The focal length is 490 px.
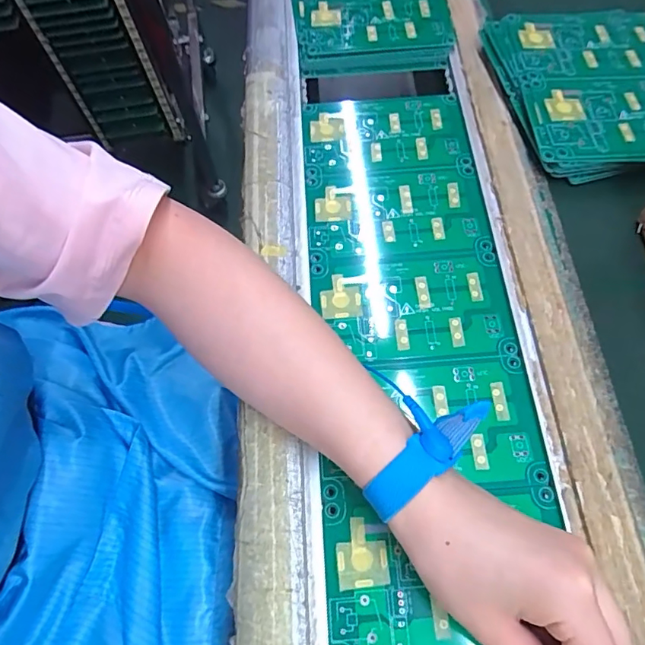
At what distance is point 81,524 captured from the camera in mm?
374

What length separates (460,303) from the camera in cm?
34.1

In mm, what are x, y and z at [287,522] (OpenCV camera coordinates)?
(-19, 113, 271)

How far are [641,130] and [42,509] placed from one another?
530mm

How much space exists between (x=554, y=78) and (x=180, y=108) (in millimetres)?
901

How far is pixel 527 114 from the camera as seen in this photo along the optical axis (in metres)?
0.39

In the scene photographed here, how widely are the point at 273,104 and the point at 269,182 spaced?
0.301 ft

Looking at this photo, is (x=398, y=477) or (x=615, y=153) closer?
(x=398, y=477)

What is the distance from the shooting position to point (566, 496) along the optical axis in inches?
10.70

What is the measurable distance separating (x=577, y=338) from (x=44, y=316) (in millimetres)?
465

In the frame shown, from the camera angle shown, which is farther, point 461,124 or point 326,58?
point 326,58

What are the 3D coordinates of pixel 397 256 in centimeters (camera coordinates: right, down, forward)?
(5.7, -4.8, 36.4)

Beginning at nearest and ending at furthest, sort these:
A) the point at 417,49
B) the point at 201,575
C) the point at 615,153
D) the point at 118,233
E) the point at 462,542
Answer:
the point at 462,542, the point at 118,233, the point at 615,153, the point at 201,575, the point at 417,49

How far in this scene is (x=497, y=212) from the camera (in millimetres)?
366

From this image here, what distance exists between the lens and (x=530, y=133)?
1.245 ft

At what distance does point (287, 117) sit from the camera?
1.402 ft

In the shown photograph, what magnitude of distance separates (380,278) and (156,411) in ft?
0.82

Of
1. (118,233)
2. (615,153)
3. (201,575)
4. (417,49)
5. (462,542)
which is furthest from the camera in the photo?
(417,49)

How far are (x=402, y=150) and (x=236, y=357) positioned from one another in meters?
0.24

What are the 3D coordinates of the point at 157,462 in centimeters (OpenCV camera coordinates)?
(-14.8, 12.8, 44.3)

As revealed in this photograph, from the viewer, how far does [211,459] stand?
1.471 ft

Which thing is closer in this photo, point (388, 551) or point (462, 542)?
point (462, 542)

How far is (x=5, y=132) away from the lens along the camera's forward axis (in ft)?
0.79
